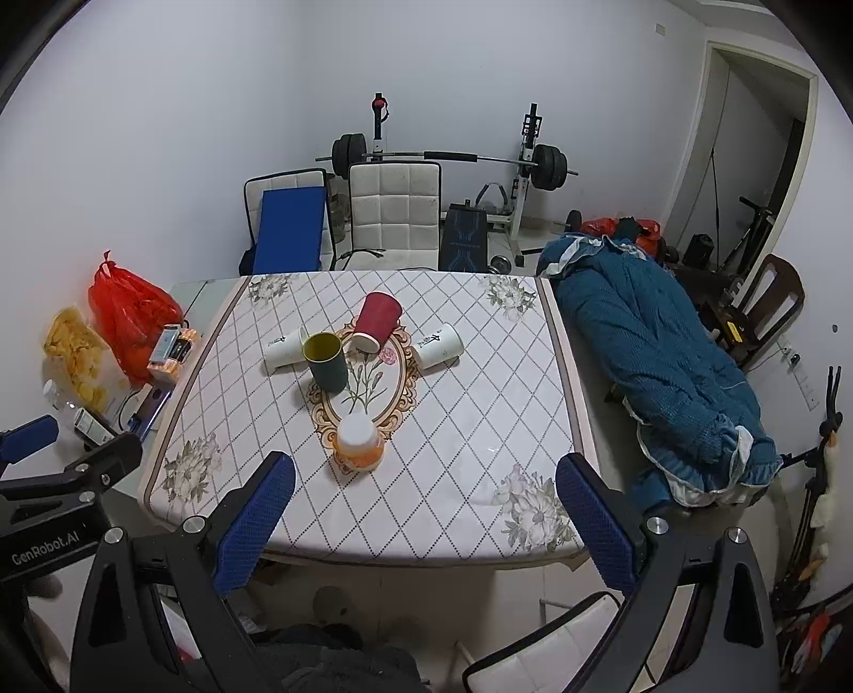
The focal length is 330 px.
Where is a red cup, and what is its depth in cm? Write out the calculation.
Position in the image: (380, 314)
Edge pixels: (365, 352), (388, 294)
Apparent size = √((388 - 365)² + (352 - 294)²) = 62 px
True size ≈ 13.0 cm
Depth = focal length × true size / apparent size = 330 × 13.0 / 62 = 69.2 cm
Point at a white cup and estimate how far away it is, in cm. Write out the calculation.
Position in the image: (442, 345)
Edge pixels: (414, 358), (459, 336)
Apparent size = √((459 - 414)² + (358 - 336)²) = 50 px
True size ≈ 9.7 cm
Depth = focal length × true size / apparent size = 330 × 9.7 / 50 = 64.0 cm
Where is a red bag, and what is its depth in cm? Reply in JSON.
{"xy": [155, 309], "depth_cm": 61.6}
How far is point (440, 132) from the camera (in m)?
1.86
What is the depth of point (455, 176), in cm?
214.6
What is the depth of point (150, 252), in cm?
70.9
